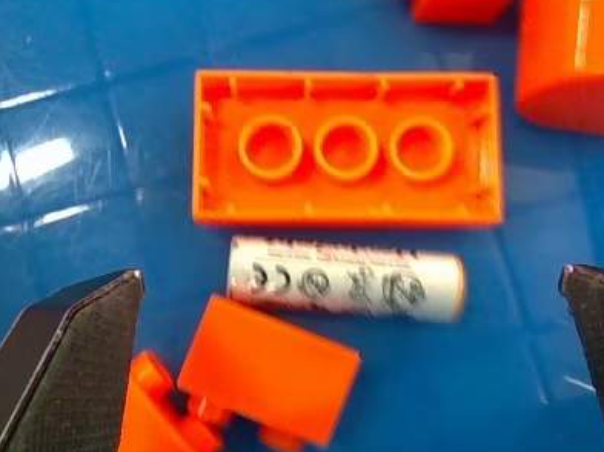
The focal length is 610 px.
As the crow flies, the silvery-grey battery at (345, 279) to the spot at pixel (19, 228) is 0.07 metres.
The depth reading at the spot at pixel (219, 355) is 0.12 metres.
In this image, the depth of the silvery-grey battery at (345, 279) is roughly 0.12 metres.
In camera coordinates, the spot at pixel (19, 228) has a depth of 0.13 metres.
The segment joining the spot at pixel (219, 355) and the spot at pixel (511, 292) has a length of 0.06 metres.
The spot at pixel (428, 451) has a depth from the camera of 0.13 metres.
